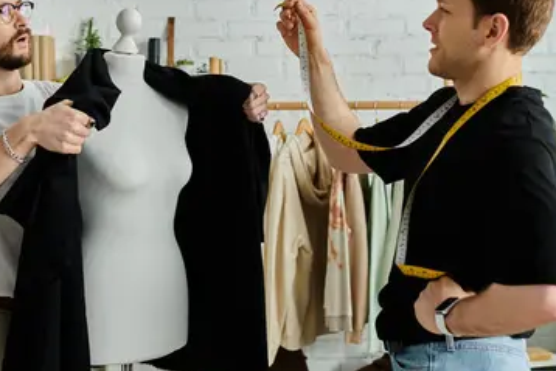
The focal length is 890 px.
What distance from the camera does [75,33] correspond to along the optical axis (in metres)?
4.10

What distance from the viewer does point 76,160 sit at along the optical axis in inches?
76.1

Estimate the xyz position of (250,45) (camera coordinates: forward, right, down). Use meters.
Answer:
(4.08, -0.13, -0.65)

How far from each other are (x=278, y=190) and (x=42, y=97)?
1443mm

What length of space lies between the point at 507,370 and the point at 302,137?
1956 mm

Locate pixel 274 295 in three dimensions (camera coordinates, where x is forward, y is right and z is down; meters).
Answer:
(3.49, -0.02, 0.43)

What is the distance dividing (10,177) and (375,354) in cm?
237

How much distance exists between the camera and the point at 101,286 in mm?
1946

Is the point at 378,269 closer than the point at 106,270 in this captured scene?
No

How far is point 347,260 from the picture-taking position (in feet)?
11.4

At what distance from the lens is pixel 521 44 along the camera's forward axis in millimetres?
1740

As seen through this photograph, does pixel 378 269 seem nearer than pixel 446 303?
No

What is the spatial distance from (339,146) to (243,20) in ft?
6.69

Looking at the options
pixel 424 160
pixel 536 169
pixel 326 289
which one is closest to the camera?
pixel 536 169

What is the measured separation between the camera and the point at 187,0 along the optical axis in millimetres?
4056

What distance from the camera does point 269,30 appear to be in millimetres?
4070

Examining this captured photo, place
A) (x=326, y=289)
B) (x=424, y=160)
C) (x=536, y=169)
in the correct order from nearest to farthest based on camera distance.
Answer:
(x=536, y=169), (x=424, y=160), (x=326, y=289)

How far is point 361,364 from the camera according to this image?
13.6ft

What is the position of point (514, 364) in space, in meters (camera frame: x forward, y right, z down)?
(1.80, 0.46, 0.35)

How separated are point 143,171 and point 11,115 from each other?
395 mm

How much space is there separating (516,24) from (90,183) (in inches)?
37.6

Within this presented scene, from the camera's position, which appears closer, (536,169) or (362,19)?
(536,169)

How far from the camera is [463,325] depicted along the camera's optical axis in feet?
5.35
